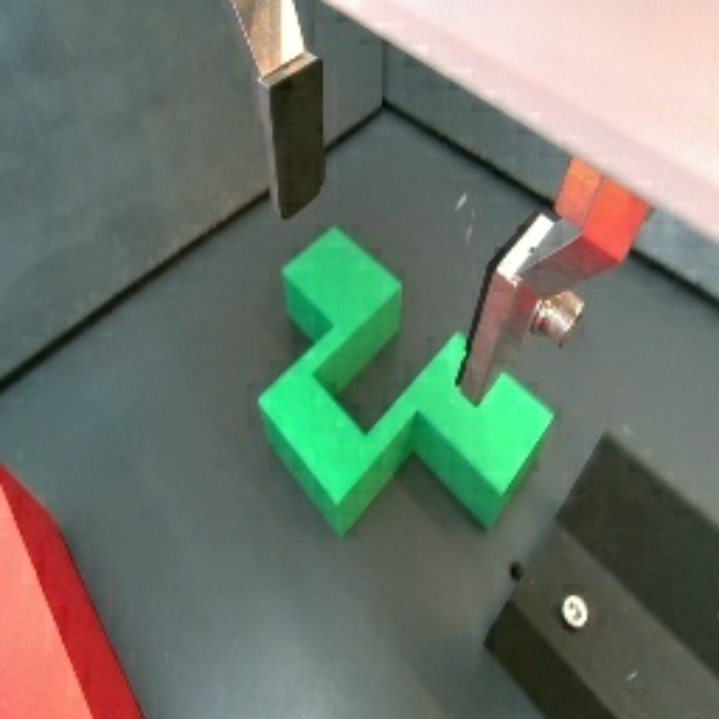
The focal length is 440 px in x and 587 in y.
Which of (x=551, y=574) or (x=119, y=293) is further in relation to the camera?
(x=119, y=293)

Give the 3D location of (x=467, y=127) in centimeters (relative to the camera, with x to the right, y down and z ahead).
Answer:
(9.9, -15.0, 37.3)

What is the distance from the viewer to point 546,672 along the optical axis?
0.527 feet

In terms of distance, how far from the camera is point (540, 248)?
0.351 feet

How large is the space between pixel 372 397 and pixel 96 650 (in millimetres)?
160

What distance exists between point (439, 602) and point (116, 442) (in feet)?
0.618

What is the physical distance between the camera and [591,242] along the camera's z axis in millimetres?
96

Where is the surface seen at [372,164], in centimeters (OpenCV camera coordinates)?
(1.8, -12.7, 37.6)

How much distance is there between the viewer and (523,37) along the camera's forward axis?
6.6 centimetres

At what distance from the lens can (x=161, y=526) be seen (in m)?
0.225

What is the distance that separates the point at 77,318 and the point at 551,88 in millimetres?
305

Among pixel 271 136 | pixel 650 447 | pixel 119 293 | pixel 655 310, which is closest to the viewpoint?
pixel 271 136

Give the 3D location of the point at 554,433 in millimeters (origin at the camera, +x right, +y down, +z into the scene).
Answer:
(114, 30, 245)

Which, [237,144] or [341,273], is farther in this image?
[237,144]

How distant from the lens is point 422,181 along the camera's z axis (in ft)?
1.190

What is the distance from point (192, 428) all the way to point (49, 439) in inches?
3.29

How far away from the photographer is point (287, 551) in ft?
0.713

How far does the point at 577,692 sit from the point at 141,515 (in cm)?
20.5

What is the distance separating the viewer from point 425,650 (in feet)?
0.637

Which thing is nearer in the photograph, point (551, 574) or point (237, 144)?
point (551, 574)

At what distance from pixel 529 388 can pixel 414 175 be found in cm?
17.6

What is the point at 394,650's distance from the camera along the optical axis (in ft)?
0.638

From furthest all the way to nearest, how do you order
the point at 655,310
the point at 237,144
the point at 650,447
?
1. the point at 237,144
2. the point at 655,310
3. the point at 650,447
